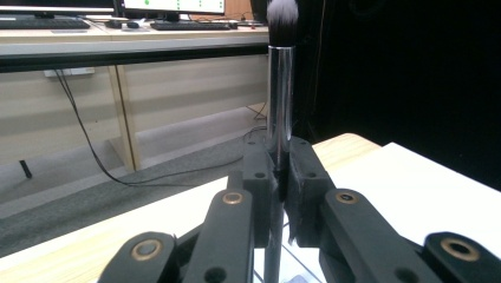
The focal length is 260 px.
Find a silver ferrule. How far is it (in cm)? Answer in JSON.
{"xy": [280, 63], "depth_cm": 8.1}
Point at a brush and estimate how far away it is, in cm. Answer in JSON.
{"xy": [279, 105], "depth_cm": 8.6}
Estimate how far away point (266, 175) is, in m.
0.079
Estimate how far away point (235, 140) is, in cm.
188.7
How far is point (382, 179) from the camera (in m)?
0.434
